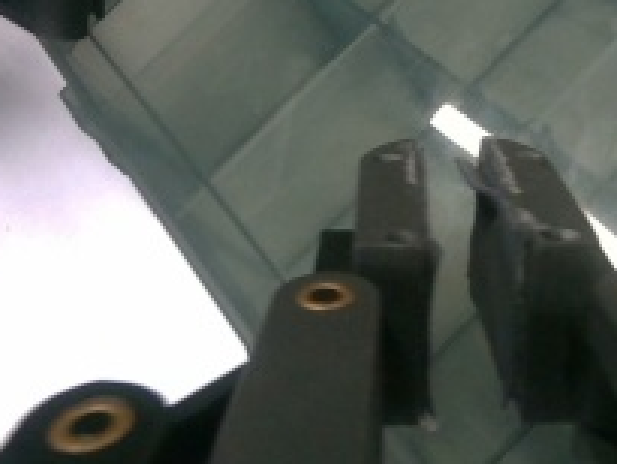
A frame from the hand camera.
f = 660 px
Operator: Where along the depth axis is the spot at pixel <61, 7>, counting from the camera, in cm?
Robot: Looks like 17.1 centimeters.
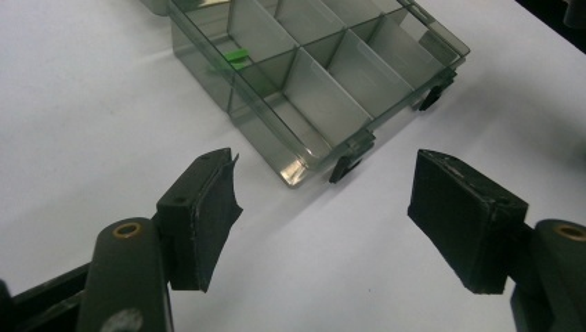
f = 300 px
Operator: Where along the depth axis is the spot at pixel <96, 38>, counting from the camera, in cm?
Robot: Looks like 18.9 centimeters.
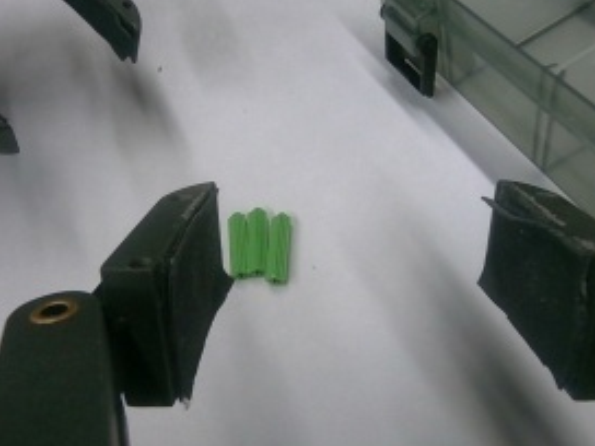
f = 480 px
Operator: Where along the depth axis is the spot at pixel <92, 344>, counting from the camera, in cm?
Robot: Looks like 6.4 centimeters.
